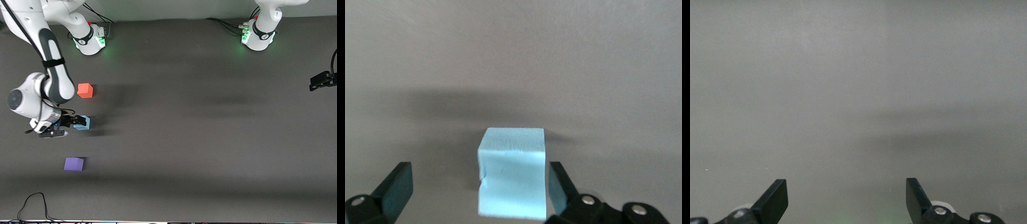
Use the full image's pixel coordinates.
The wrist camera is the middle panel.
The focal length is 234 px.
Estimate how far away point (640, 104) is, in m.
0.223
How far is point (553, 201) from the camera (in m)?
0.137
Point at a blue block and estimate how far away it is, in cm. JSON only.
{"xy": [513, 179], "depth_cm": 18.8}
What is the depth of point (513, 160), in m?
0.186
